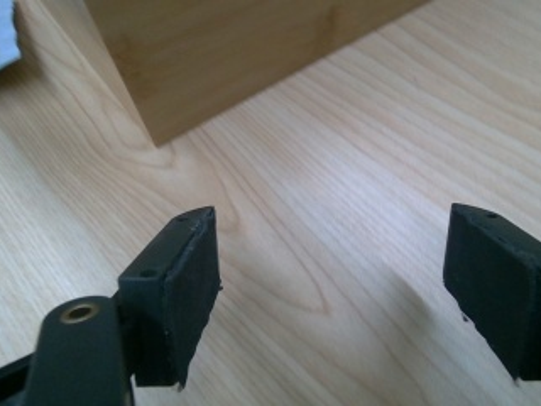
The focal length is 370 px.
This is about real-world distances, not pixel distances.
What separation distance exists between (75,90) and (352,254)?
0.132 metres

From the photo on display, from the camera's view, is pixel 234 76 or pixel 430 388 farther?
pixel 234 76

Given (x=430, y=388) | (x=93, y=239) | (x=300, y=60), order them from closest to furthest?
1. (x=430, y=388)
2. (x=93, y=239)
3. (x=300, y=60)

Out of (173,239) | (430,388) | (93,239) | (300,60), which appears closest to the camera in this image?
(173,239)

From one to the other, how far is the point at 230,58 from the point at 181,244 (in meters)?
0.084

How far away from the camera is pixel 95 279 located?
11.9cm

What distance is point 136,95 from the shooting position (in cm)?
12.1

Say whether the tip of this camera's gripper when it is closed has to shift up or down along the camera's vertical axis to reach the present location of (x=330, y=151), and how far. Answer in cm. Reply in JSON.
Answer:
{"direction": "up", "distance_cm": 2.6}

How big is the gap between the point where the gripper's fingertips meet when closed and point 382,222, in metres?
0.024

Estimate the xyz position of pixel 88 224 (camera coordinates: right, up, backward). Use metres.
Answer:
(-0.061, -0.007, -0.128)

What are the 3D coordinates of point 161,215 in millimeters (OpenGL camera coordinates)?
(-37, -4, -129)

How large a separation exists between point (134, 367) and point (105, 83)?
0.429ft

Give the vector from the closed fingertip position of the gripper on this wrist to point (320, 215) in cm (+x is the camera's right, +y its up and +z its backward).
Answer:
(-0.1, 0.2, -1.5)

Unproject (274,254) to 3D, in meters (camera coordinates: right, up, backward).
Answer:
(0.002, -0.017, -0.120)

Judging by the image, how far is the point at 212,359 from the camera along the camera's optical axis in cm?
10.6

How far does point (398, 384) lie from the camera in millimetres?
99

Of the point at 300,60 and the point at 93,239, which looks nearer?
the point at 93,239

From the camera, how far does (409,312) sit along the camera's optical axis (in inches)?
4.29

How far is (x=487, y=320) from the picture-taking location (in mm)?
74

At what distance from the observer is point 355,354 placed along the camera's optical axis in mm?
104

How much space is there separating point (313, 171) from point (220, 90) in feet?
0.154

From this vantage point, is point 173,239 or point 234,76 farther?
point 234,76

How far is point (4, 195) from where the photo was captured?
0.444 feet

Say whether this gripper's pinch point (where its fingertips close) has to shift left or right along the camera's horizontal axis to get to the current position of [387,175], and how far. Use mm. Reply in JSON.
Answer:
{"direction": "right", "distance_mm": 25}

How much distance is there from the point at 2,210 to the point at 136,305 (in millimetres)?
98

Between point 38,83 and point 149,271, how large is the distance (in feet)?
0.454

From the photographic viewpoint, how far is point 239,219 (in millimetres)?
127
